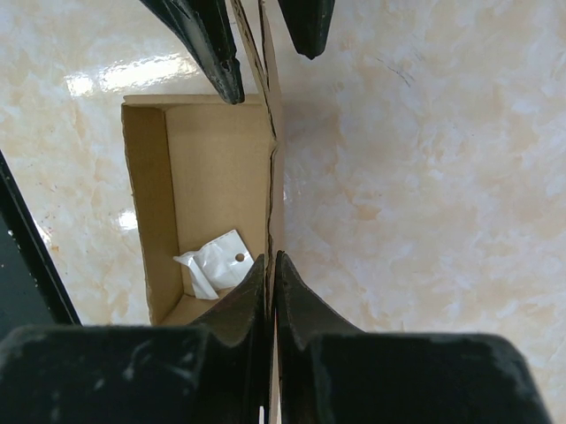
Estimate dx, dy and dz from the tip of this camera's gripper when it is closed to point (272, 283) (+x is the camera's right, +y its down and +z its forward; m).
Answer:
(0.000, 0.002, -0.037)

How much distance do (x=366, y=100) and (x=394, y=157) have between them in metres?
0.053

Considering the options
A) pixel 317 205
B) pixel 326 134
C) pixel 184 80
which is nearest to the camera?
pixel 184 80

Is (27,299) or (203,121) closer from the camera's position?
(203,121)

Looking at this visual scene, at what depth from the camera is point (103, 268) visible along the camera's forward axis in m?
0.304

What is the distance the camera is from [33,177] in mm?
273

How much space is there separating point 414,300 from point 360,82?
0.690 ft

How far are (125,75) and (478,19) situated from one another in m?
0.261

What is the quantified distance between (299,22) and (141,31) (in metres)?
0.165

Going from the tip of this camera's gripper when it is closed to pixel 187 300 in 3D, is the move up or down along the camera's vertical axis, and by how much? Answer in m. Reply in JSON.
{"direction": "down", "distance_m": 0.055}

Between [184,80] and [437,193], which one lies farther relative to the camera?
[437,193]

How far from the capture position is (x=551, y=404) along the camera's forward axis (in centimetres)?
39.9

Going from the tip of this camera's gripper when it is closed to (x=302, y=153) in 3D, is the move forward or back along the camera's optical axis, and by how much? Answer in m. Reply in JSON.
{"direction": "forward", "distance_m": 0.129}

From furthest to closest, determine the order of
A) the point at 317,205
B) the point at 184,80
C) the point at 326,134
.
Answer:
1. the point at 317,205
2. the point at 326,134
3. the point at 184,80

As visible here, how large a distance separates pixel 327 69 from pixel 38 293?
313mm

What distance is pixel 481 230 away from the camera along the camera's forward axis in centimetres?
31.3

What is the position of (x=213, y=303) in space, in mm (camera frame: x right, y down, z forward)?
(-61, 78, 304)

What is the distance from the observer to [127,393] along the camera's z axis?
30mm

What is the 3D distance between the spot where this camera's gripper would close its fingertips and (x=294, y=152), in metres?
0.147

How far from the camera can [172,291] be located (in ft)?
0.965

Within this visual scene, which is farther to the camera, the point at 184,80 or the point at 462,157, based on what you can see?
the point at 462,157

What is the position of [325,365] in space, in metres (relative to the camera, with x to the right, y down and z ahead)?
(0.004, 0.014, 0.033)

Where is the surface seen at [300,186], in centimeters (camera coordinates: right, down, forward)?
(1.4, -2.3, 28.8)

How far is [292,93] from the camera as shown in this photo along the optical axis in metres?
0.262

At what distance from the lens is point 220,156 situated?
10.62 inches

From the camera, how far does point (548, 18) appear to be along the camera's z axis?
9.95 inches

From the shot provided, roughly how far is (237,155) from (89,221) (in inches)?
5.43
